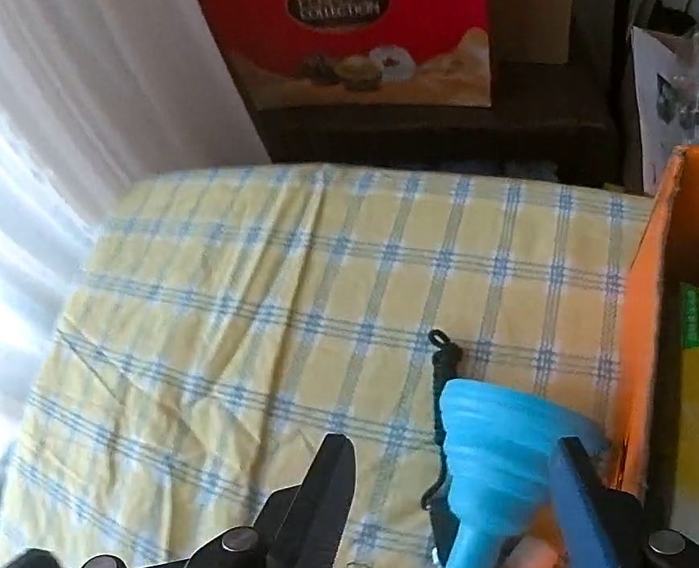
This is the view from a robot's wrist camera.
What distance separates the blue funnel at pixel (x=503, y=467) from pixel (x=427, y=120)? 19.7 in
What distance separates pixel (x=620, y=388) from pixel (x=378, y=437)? 4.5 in
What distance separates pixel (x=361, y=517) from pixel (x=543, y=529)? 3.1 in
